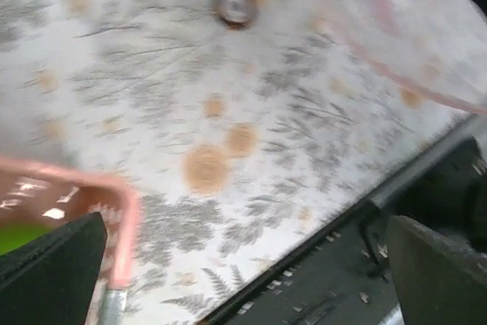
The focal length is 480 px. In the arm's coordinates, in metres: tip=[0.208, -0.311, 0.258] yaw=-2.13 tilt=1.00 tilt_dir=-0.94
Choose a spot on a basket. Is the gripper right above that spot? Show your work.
Basket: pixel (11, 191)
Where the gripper would land: (94, 197)
Error right in the image ≈ -0.047 m
Error up in the image ≈ 0.003 m
Image right, in the arm's axes = (cos(yaw), sin(yaw)) = (cos(-2.13), sin(-2.13)) = (-0.531, -0.848)
Image up, in the arm's axes = (-sin(yaw), cos(yaw)) = (0.848, -0.531)
Move = error right × image right + error up × image up = -0.047 × (-0.531, -0.848) + 0.003 × (0.848, -0.531) = (0.028, 0.038) m
Target = tip + move = (0.208, -0.311) + (0.028, 0.038) = (0.236, -0.273) m
Distance to move = √(0.028² + 0.038²) = 0.047 m
Lined up (within 0.02 m)? 0.047 ≥ 0.02, so no
